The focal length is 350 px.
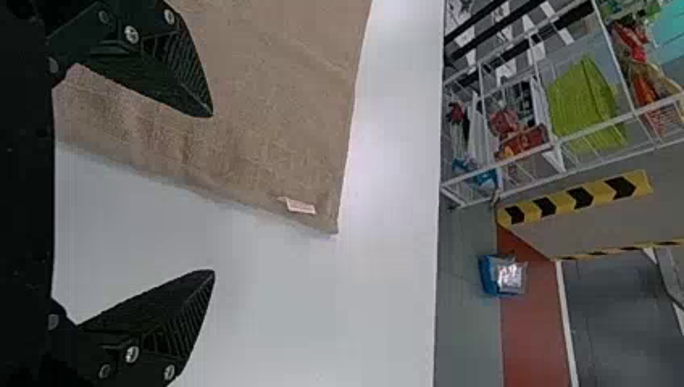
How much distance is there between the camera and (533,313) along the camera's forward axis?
2222 mm

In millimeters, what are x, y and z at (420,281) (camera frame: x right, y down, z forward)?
(86, 105, 412)

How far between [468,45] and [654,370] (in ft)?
11.885

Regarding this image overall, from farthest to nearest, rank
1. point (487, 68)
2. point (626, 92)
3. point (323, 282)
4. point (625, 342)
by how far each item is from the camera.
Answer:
point (625, 342) > point (487, 68) > point (626, 92) > point (323, 282)

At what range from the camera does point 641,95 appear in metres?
1.241

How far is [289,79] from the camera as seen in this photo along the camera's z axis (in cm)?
37.6

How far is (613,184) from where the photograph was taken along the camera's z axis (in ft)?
5.975

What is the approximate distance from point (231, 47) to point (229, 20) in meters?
0.033

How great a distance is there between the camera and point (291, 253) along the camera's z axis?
31.3 centimetres

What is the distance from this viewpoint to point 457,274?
1821 millimetres

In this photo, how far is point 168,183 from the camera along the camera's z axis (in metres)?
0.265

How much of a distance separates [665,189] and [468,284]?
1.074 metres

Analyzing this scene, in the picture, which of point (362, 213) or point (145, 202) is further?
point (362, 213)

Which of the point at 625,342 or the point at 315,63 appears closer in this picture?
the point at 315,63

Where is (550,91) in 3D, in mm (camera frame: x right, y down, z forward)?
(914, -453, 1560)

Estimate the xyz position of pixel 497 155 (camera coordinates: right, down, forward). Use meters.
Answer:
(0.714, -0.173, 1.658)

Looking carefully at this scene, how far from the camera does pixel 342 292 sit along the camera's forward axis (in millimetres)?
337

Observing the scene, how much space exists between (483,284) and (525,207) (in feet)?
1.922

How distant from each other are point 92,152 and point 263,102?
0.154m

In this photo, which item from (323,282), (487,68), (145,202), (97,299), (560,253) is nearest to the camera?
(97,299)

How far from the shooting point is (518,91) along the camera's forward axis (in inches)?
92.53

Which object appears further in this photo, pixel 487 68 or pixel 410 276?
pixel 487 68

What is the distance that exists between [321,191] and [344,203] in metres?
0.030
